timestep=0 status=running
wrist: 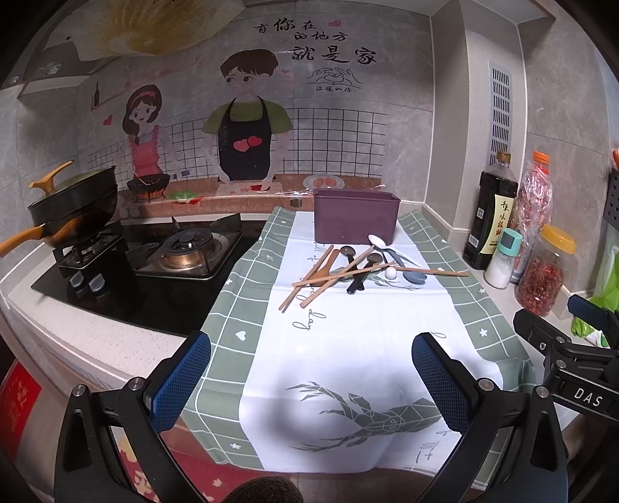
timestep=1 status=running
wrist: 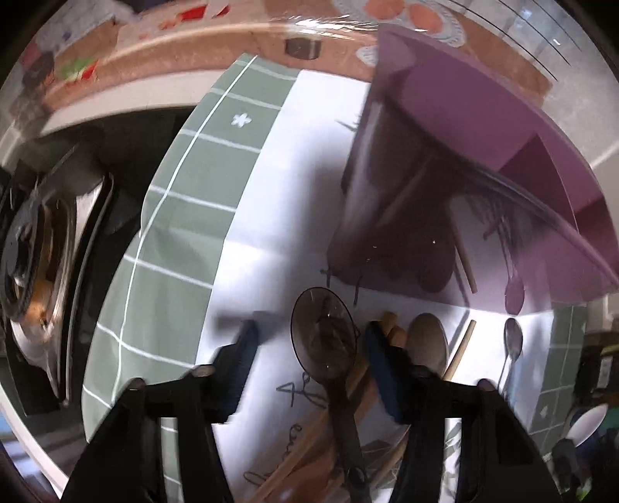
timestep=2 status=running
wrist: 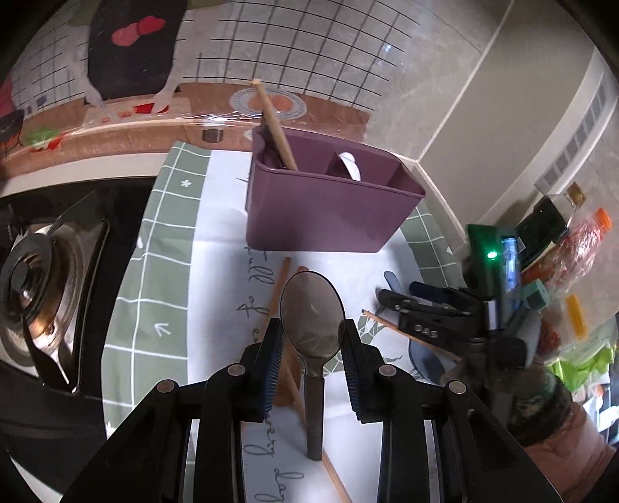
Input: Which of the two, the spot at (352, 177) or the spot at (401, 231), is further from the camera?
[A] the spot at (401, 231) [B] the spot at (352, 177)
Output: A
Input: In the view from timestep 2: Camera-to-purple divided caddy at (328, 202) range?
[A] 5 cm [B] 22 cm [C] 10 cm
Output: B
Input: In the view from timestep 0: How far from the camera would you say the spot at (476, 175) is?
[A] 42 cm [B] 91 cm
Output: A
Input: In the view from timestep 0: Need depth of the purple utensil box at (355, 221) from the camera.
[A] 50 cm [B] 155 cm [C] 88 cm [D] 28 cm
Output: A
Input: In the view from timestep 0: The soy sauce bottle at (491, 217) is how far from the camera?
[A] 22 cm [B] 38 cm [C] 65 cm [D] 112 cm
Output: B
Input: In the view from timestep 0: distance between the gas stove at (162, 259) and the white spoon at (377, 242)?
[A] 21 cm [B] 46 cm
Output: B
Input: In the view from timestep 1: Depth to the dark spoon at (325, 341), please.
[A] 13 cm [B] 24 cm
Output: A
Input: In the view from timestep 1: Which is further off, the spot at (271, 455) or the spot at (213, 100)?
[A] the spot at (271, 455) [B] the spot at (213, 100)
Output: B
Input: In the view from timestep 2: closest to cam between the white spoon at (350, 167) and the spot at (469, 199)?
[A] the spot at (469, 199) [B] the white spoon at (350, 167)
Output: B
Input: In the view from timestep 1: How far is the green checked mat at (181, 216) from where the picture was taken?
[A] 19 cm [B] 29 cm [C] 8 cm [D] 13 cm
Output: D
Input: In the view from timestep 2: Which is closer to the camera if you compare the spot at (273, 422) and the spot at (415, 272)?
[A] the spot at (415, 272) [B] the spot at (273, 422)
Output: B
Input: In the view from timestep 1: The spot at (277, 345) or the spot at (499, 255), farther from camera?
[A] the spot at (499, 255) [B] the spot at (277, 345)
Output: B
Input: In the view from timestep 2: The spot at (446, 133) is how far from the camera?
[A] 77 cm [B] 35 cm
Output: B
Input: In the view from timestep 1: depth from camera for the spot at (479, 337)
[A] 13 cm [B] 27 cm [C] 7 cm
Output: A
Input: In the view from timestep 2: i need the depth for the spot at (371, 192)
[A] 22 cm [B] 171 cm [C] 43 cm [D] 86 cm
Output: A
